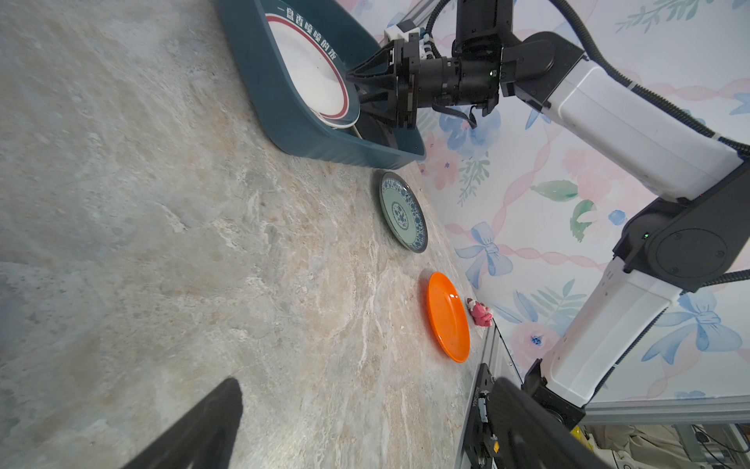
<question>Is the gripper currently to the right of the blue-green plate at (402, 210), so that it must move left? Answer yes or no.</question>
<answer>No</answer>
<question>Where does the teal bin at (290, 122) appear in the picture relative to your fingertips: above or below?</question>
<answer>Above</answer>
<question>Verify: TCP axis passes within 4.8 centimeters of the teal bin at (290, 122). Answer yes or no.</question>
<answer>No</answer>
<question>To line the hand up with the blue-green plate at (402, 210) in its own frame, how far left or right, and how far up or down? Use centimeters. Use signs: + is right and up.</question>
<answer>(6.3, -9.5)</answer>
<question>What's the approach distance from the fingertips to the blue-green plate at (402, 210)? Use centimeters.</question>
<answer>41.1</answer>
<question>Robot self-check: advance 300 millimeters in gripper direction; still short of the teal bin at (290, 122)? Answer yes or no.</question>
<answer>No</answer>
